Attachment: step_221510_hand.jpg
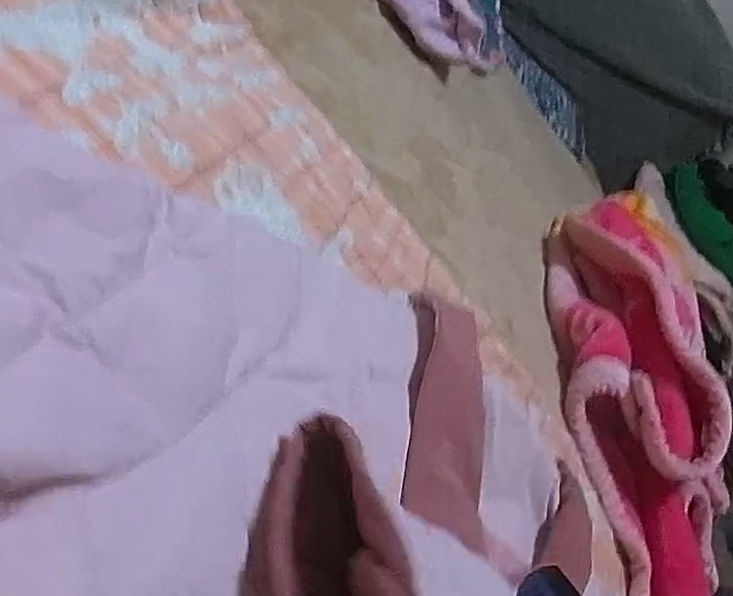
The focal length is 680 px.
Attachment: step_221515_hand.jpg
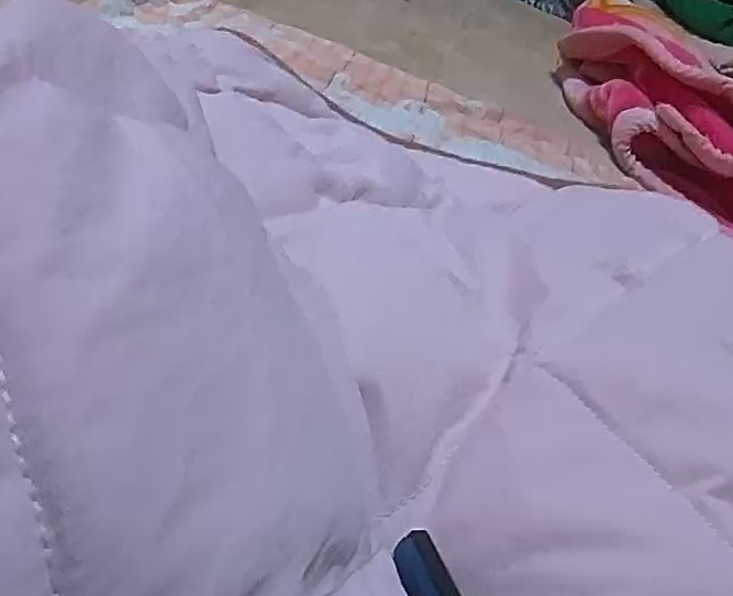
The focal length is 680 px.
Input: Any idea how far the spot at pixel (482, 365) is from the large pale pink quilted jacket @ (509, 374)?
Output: 0.6cm
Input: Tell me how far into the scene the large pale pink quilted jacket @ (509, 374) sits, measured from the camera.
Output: 14.3cm
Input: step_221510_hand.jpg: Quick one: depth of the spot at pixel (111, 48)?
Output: 34.8cm
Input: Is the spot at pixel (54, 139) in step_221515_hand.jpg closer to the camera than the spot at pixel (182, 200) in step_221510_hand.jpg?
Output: yes
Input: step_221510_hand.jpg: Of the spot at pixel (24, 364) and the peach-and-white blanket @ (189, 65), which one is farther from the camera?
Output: the peach-and-white blanket @ (189, 65)
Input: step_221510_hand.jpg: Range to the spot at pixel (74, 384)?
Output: 18.5cm
